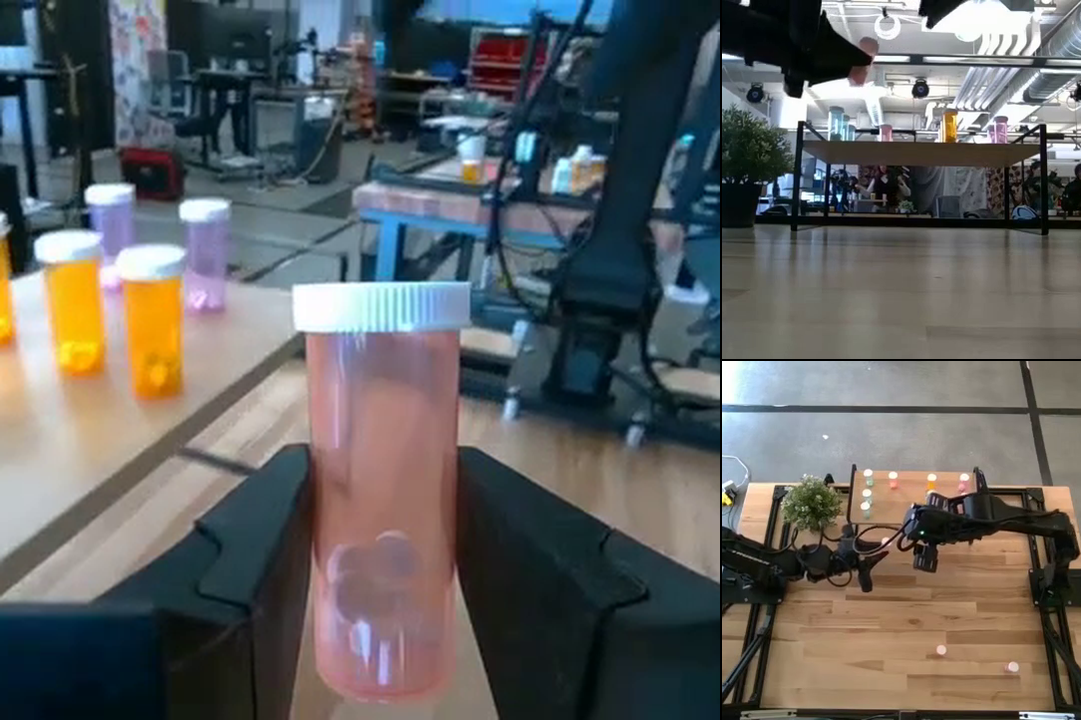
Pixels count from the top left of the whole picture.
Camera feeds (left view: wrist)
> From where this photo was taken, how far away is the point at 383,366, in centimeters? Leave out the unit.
9.2
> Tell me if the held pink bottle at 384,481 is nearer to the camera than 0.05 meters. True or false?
False.
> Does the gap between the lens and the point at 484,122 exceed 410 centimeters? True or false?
False.
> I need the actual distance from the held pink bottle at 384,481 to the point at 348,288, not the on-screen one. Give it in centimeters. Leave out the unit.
2.8
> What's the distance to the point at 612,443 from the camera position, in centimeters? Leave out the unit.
57.1
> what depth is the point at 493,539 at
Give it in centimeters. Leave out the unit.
8.5
